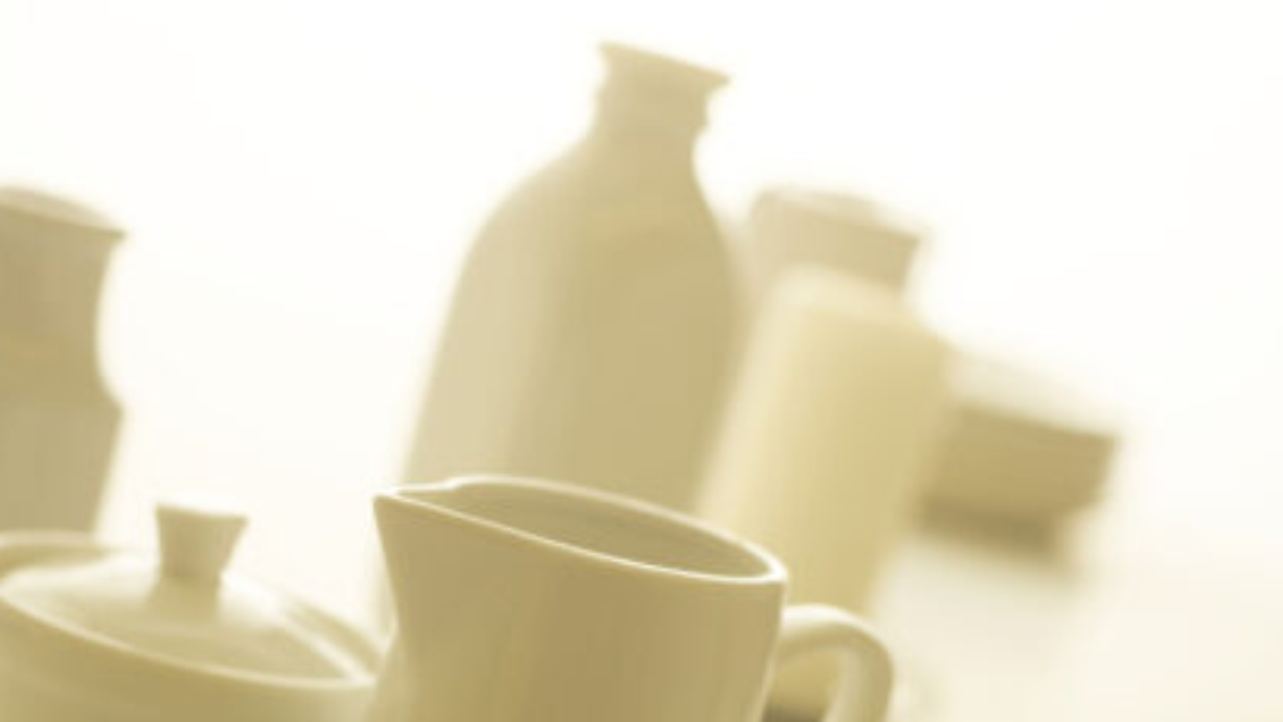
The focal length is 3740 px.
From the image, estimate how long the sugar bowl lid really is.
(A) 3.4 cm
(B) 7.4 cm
B

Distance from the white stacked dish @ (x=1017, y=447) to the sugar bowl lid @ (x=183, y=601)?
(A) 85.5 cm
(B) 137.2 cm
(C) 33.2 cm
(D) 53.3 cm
A

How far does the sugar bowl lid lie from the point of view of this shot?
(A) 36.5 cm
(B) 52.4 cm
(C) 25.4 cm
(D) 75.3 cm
D

